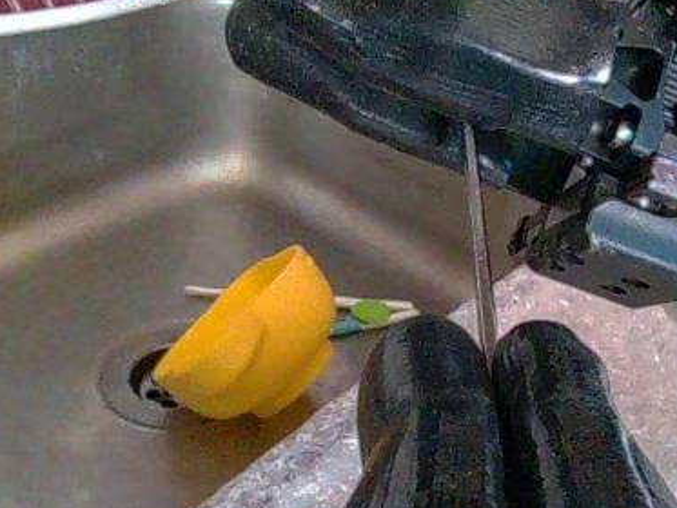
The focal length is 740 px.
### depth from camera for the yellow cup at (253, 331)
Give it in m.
It's 0.38 meters away.

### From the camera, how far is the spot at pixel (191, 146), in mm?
Roughly 564 millimeters from the viewpoint.

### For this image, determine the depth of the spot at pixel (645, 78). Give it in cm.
Approximately 12 centimeters.

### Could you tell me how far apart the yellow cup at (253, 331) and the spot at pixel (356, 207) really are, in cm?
I get 20 centimeters.

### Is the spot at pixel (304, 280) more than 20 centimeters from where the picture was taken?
yes

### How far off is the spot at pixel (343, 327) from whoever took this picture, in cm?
I'd say 48 centimeters.

